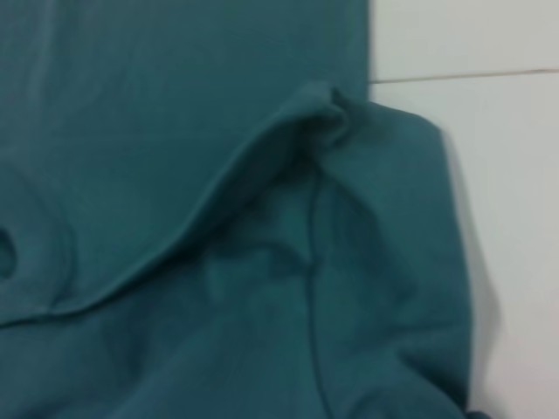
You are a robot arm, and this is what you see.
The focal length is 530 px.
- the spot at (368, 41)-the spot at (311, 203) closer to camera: the spot at (311, 203)
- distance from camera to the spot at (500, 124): 28 cm
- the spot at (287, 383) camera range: 22 cm
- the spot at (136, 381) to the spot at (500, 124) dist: 22 cm
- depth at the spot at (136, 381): 23 cm
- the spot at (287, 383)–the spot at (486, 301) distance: 9 cm
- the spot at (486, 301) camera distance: 23 cm
